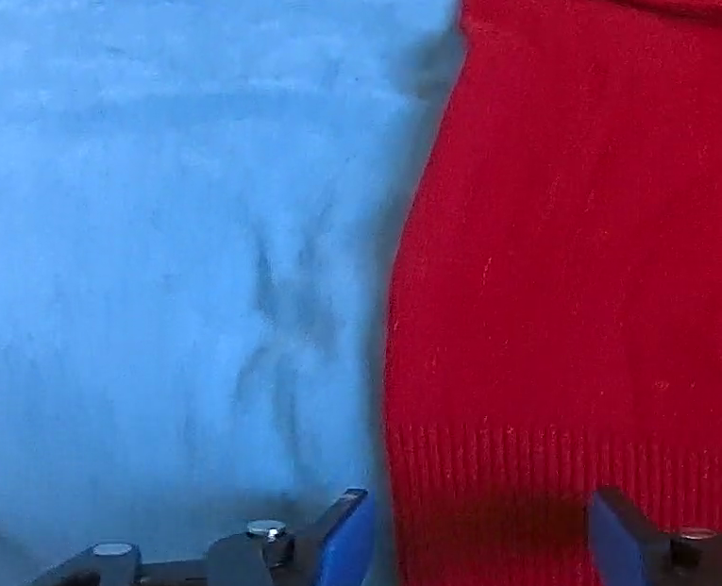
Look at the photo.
For the spot at pixel (x=346, y=257) versus the spot at pixel (x=683, y=428), the deeper object is the spot at pixel (x=346, y=257).
From the lens, the spot at pixel (x=100, y=89) is about 279 millimetres away.
As for the spot at pixel (x=356, y=404) and the spot at pixel (x=129, y=238), the farther away is the spot at pixel (x=129, y=238).
The vector from the spot at pixel (x=129, y=238) to the spot at pixel (x=683, y=428) has a length of 170 millimetres.
By my estimate, the spot at pixel (x=599, y=351) is 166 millimetres from the camera.
